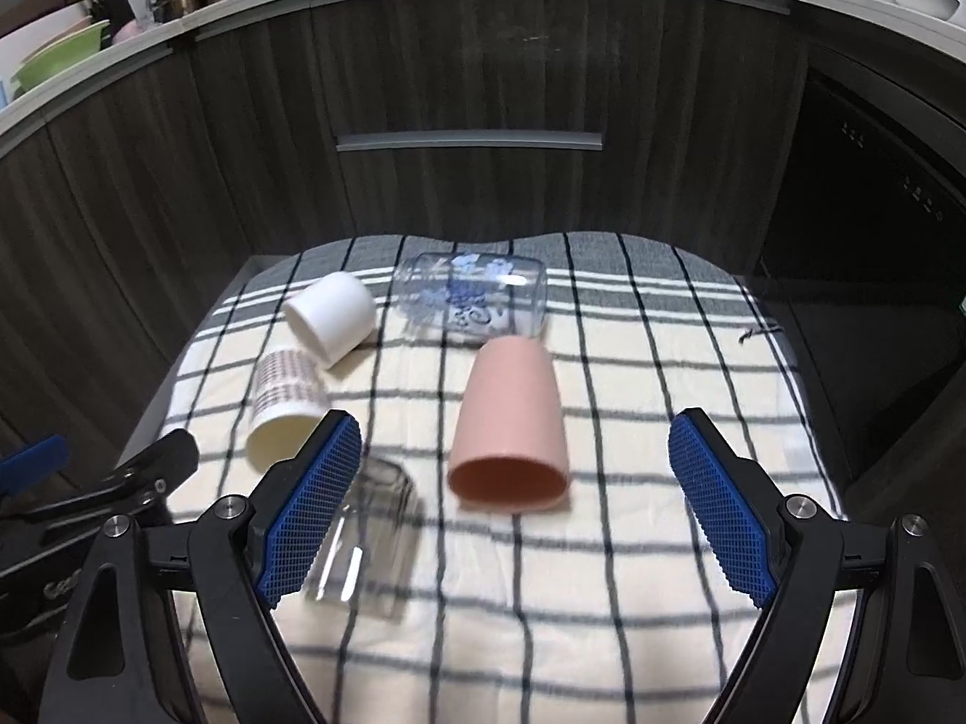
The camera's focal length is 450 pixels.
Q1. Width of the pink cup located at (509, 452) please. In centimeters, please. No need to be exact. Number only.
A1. 6

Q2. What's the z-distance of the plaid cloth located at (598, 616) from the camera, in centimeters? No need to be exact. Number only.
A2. 22

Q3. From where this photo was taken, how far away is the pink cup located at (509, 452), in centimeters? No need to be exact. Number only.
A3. 23

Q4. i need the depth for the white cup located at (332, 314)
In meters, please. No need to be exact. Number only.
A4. 0.34

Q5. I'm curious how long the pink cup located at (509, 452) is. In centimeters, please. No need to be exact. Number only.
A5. 12

